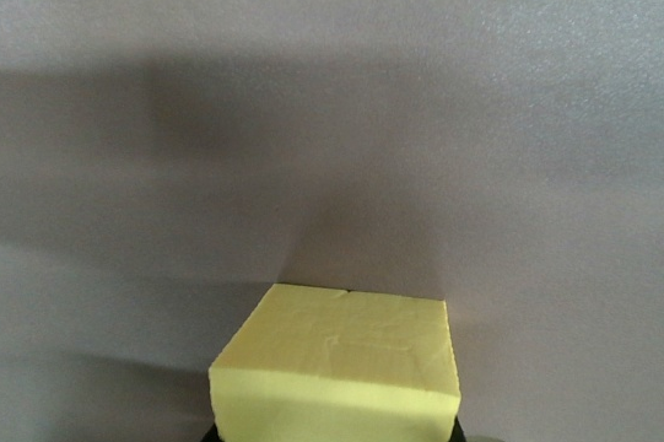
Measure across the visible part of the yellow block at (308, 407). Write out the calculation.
Real size ≈ 5.8 cm
Edge pixels: (214, 407), (457, 407)
Size in the image = 457 − 214 = 243 px
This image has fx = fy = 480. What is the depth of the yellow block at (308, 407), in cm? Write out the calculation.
Distance from the camera = focal length × real size / size in the image = 480 × 5.8 / 243 = 11.5 cm
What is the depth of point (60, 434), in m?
0.21
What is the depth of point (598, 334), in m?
0.17
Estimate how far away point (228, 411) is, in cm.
11.4
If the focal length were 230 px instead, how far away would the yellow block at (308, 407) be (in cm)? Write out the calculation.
Distance from the camera = focal length × real size / size in the image = 230 × 5.8 / 243 = 5.5 cm
